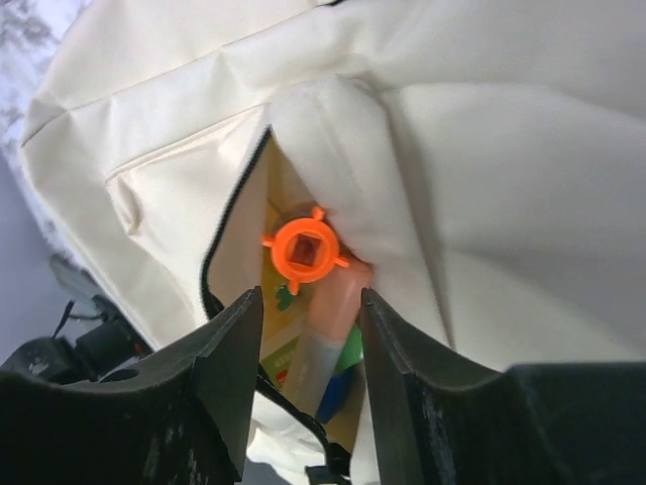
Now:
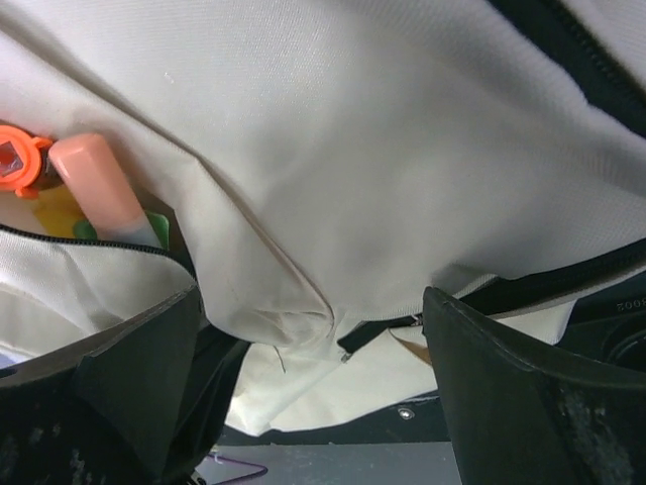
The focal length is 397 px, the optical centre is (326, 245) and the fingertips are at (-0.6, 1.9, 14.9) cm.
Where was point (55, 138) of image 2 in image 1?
[349, 259]
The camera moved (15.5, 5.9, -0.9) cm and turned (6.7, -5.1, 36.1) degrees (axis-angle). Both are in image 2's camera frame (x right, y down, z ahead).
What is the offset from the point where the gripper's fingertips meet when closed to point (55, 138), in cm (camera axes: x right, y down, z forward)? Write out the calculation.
Same point in image 1: (349, 259)
Lens distortion: small
Corrected for the turn = (349, 259) rotated by (-6.7, 5.1, -36.1) degrees = (401, 276)
Parallax in x = 401 - 55 = 346 px
Pixels from centre = 401 - 326 = 75 px
Depth = (focal length * move right - pixels from centre * move ahead) / parallax = (397 * 15.5 - 75 * (-0.9)) / 346 = (6153.5 - (-67.5)) / 346 = 6221 / 346 = 18.0 cm
Right of the camera ≈ -12.5 cm
Down from the camera ≈ -4.9 cm
Offset = (right, down, depth) - fingertips = (-12.5, -4.9, 18.0) - (-0.6, 1.9, 14.9) = (-11.9, -6.8, 3.1) cm
Would the fingertips close on that exact spot? no
